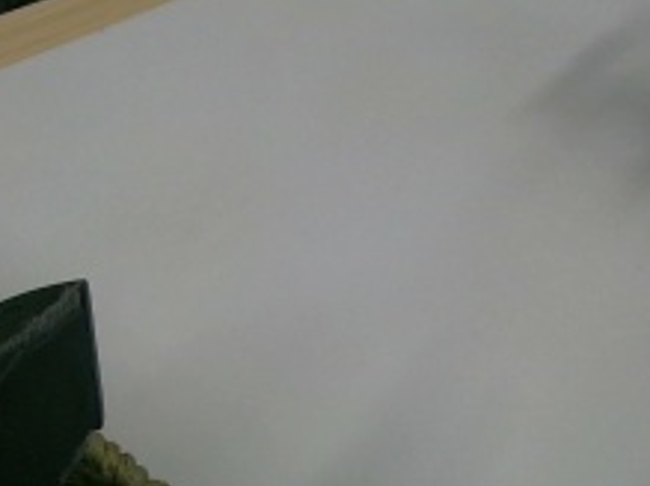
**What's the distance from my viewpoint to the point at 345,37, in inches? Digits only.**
18.9

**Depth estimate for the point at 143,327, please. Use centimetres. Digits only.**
28.2

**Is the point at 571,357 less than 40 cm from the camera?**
Yes.

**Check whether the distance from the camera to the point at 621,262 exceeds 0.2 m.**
Yes.

